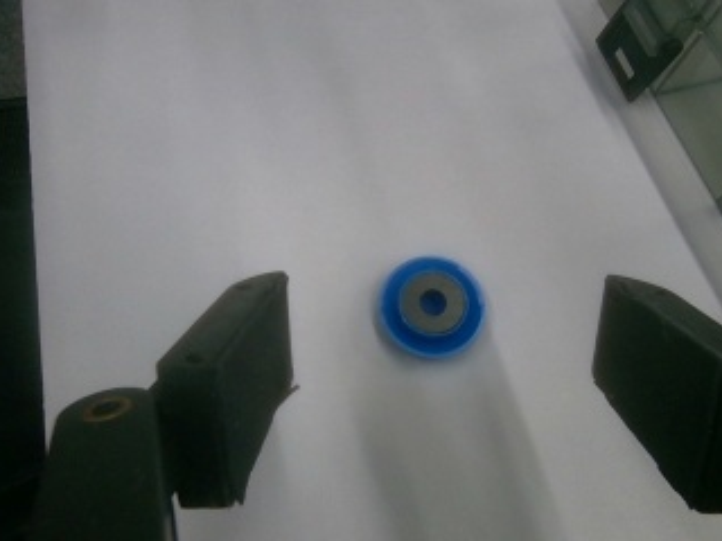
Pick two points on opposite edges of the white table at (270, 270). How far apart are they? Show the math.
Real size ~ 19.8 cm
Edge pixels: (37, 270), (702, 270)
Size in pixels = 702 - 37 = 665 px
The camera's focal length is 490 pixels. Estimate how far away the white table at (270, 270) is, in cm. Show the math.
Distance from the camera = focal length * real size / size in pixels = 490 * 19.8 / 665 = 14.6 cm
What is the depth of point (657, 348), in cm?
7.7
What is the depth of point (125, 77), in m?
0.164
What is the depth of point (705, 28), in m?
0.140
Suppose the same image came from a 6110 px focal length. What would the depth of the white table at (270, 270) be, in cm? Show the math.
Distance from the camera = focal length * real size / size in pixels = 6110 * 19.8 / 665 = 181.9 cm
